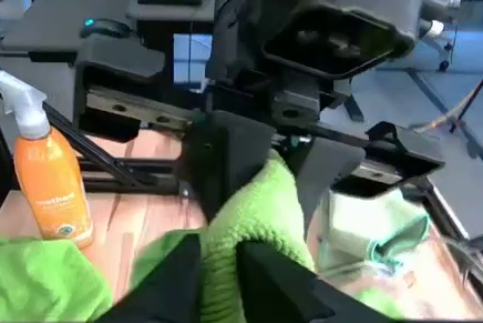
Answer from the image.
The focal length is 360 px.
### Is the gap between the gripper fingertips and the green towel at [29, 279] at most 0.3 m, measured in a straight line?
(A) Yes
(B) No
B

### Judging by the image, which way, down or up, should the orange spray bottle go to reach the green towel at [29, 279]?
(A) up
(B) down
B

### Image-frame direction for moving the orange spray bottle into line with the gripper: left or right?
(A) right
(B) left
A

